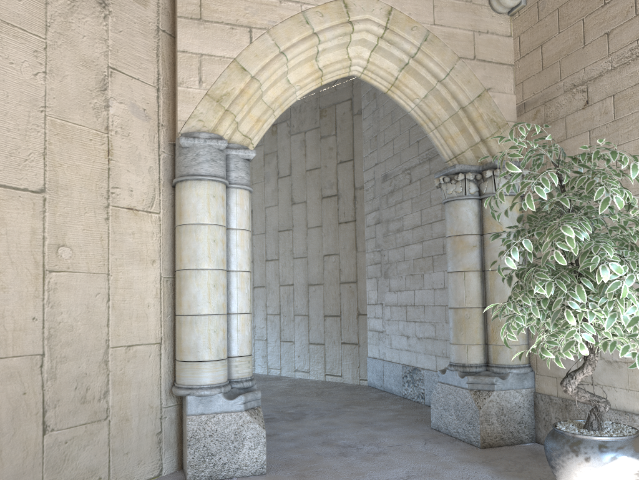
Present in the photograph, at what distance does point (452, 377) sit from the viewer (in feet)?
11.6

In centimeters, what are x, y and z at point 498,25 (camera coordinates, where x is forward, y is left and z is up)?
(357, -115, 155)

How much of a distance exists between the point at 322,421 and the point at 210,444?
1.47 m

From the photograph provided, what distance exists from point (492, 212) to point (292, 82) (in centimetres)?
150

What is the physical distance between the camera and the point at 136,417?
2.72 m

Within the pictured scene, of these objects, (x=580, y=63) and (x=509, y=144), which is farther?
(x=509, y=144)

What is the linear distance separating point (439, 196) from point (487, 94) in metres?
1.10

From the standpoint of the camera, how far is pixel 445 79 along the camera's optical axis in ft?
11.2

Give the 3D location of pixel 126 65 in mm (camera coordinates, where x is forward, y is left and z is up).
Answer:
(2784, 970, 1005)

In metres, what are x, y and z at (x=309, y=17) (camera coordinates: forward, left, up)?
(3.16, 0.06, 1.42)

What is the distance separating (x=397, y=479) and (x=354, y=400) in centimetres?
221

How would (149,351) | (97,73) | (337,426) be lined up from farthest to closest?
(337,426), (149,351), (97,73)

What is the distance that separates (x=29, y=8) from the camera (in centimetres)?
234

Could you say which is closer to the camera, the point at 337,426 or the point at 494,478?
the point at 494,478

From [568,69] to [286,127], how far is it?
4.16 meters

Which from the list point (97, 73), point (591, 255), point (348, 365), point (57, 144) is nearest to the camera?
point (591, 255)

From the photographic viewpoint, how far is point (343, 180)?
6.16 m

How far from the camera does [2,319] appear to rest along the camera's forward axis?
2177mm

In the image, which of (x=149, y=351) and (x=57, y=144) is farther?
(x=149, y=351)

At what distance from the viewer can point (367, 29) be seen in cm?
329

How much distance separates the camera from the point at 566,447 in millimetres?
2244

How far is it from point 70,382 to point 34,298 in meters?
0.41

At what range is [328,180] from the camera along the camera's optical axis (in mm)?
6320
